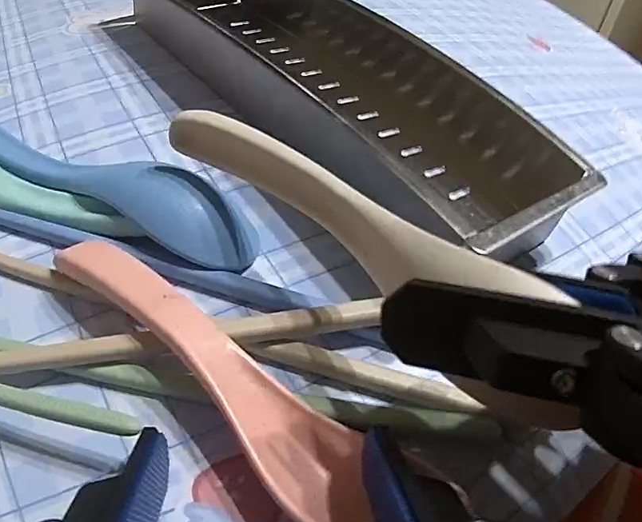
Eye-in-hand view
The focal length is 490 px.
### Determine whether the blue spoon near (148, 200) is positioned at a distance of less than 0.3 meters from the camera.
Yes.

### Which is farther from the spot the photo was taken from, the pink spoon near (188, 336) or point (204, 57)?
The more distant is point (204, 57).

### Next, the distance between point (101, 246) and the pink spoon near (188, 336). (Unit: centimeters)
About 4.4 centimeters, straight-line.

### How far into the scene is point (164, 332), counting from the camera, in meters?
Its depth is about 0.123 meters.

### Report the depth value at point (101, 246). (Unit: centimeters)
Close to 13.9 centimeters.

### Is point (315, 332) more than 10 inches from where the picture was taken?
No.

